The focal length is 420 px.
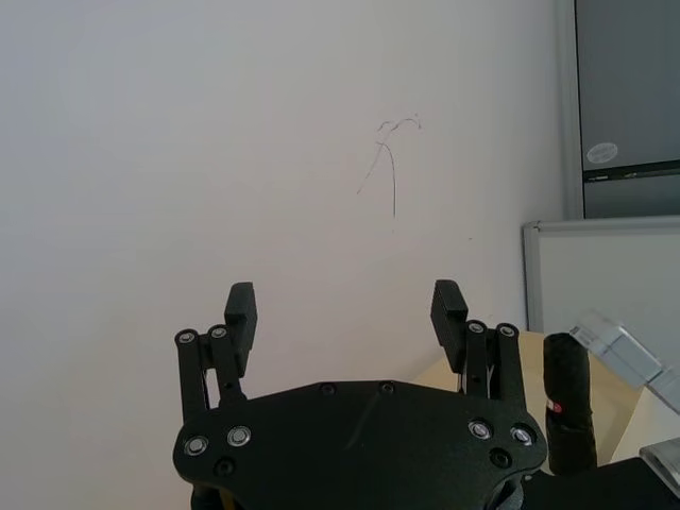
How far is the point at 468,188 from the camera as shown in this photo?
2.516ft

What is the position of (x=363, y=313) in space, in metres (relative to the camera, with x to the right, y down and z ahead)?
(0.032, 0.092, 0.593)

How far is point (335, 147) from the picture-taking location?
53.3 centimetres

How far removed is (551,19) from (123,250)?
1.095m

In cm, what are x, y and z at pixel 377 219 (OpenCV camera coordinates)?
(5.2, -4.2, 60.0)

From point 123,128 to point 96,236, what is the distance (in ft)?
0.313

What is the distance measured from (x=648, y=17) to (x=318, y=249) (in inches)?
39.22

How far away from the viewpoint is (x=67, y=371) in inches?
13.23

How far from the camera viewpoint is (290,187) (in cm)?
48.8

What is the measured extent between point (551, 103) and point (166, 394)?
3.449ft

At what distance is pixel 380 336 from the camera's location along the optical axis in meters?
0.620

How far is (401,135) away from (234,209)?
30.3 centimetres

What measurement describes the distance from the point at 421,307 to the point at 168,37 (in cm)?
51.3

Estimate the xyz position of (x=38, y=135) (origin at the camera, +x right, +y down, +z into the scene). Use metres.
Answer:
(-0.231, -0.086, 0.316)

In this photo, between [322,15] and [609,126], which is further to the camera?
[609,126]

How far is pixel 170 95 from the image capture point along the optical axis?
0.383 meters

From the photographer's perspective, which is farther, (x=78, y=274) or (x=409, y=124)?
(x=409, y=124)

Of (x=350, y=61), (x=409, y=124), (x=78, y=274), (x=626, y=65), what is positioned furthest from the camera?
(x=626, y=65)

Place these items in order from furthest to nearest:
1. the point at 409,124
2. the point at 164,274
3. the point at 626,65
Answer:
the point at 626,65 > the point at 409,124 > the point at 164,274

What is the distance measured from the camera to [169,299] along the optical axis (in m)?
0.394

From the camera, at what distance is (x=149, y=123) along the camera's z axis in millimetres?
371

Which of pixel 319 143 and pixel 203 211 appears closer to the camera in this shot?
pixel 203 211

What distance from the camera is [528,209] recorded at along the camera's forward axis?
0.963 metres
